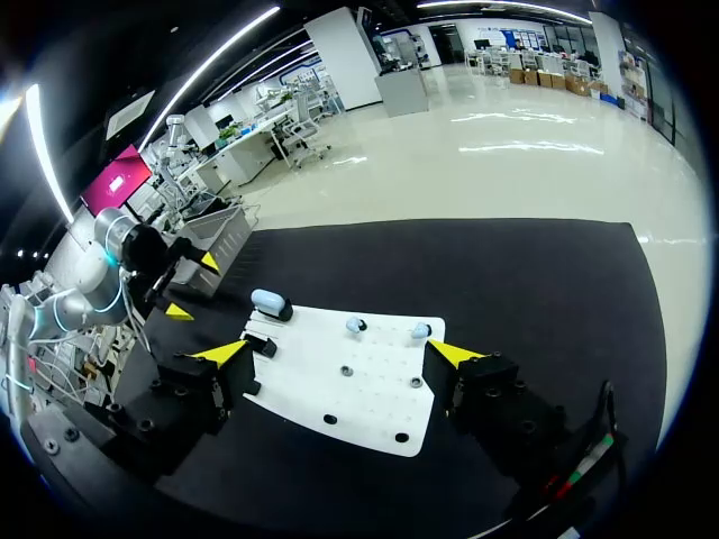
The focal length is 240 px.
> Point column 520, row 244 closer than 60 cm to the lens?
yes
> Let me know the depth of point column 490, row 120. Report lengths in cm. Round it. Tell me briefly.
Point column 490, row 120 is at a depth of 218 cm.
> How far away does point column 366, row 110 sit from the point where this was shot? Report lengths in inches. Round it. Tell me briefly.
Point column 366, row 110 is at a depth of 167 in.
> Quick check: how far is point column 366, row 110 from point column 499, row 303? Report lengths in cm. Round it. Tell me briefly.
As the crow flies, point column 366, row 110 to point column 499, row 303 is 516 cm.
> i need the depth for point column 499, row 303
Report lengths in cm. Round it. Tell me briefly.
The z-distance from the camera to point column 499, row 303 is 23 cm.
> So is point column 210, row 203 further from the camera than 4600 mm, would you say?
no
